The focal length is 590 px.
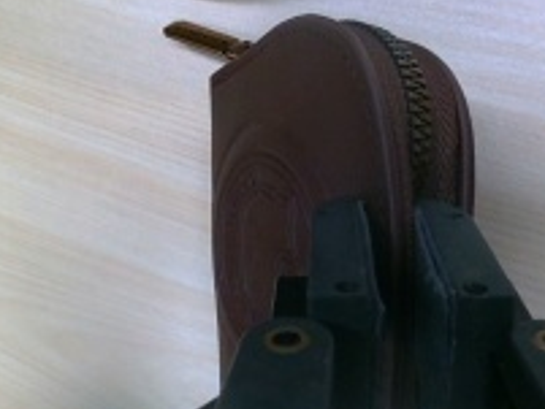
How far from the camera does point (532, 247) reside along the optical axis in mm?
157

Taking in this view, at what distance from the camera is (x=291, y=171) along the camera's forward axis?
10.6cm

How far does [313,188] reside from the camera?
0.10 m

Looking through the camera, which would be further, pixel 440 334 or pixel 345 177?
pixel 345 177

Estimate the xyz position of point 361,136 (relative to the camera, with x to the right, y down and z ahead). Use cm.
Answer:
(1.4, -1.0, 9.1)

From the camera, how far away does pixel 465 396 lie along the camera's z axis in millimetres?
71

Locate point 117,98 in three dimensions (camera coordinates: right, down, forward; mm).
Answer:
(-49, -34, 195)

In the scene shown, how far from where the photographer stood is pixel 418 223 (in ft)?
0.28

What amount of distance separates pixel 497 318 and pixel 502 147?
0.10 m

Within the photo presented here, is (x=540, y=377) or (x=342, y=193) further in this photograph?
(x=342, y=193)

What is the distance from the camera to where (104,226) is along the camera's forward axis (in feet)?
0.66

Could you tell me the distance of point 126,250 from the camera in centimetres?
20.1

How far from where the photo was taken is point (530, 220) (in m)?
0.16

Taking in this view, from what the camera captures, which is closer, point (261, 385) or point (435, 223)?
point (261, 385)

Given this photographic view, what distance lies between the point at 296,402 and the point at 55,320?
0.17 meters

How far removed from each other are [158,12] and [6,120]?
2.65 inches
